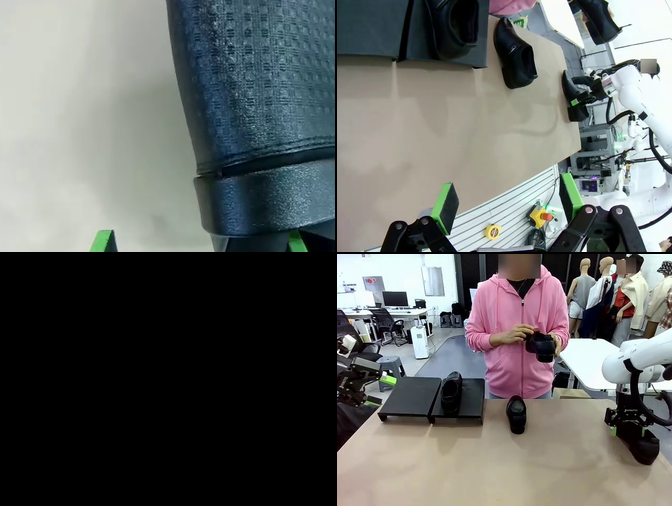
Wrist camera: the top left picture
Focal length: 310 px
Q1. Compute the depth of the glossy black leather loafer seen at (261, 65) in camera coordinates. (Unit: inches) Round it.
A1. Approx. 4in

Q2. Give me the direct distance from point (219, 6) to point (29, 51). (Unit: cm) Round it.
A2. Approx. 10cm

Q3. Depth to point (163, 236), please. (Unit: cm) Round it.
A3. Approx. 23cm

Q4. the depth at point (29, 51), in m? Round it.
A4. Approx. 0.15m

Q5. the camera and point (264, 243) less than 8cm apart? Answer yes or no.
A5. No

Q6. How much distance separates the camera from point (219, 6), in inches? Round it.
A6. Approx. 4in

